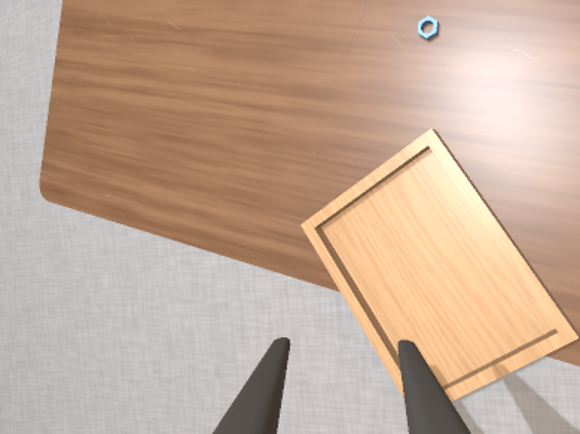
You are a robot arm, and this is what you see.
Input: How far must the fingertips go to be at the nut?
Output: 17.8 centimeters
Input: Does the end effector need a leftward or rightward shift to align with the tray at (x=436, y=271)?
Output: right
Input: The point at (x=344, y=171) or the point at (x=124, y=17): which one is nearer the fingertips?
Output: the point at (x=344, y=171)
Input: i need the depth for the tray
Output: 24.5 centimeters
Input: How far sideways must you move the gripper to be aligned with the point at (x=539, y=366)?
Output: 9.2 centimeters to the right
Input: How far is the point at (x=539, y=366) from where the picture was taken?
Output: 22.9 centimeters
